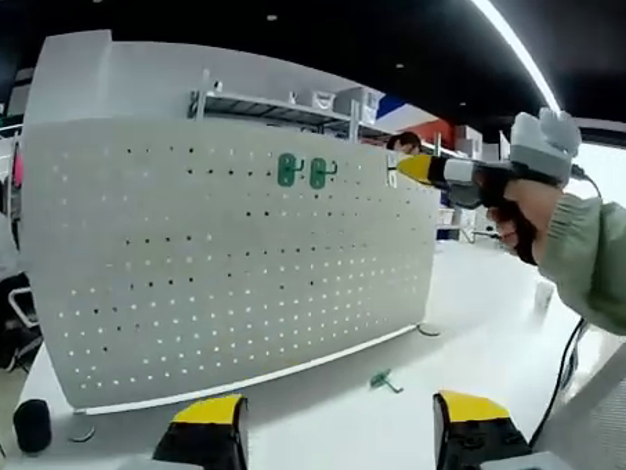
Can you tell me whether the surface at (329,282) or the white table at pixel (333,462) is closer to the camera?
The white table at pixel (333,462).
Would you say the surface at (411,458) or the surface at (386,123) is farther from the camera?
The surface at (386,123).
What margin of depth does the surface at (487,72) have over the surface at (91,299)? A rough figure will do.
261 cm.
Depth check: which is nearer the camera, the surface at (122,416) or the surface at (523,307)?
The surface at (122,416).
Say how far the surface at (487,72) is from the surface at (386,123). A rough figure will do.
167 cm.
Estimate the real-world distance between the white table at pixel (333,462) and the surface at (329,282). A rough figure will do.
27 cm.
